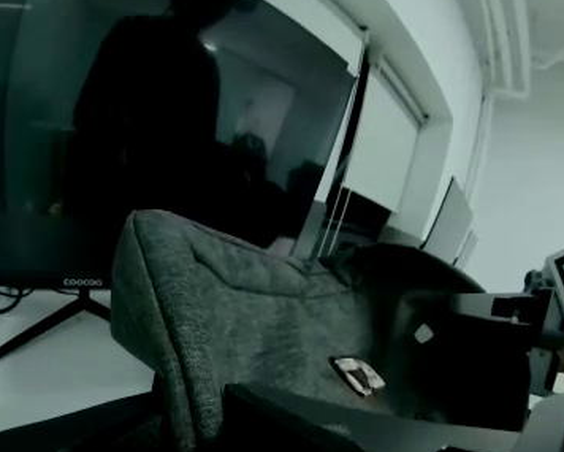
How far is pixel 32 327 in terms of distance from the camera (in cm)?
18.1

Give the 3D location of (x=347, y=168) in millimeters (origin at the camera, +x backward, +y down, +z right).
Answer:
(-1103, -249, 290)

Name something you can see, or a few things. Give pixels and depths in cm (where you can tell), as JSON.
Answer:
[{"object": "thin stand", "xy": [18, 338], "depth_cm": 15.5}, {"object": "grey fabric", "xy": [201, 291]}]

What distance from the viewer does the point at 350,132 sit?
1048 mm

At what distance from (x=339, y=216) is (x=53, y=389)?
118.4cm

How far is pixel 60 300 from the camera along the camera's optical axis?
0.25 meters

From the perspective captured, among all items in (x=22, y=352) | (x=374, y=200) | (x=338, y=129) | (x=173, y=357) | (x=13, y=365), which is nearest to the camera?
(x=173, y=357)

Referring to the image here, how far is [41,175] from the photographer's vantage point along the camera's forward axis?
14.5cm

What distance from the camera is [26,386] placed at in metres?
0.12

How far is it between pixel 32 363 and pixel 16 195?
201 mm

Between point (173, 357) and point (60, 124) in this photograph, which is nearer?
point (173, 357)

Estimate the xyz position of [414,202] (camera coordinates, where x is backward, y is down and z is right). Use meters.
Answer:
(-1.547, -0.164, 0.833)

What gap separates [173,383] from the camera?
0.225 feet

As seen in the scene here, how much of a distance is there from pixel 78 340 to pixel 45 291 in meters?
0.14

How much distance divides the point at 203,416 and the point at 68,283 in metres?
0.24

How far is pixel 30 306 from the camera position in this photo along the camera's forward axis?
0.21 meters

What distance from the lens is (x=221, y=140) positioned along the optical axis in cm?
25.4

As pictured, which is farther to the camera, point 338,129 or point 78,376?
point 338,129
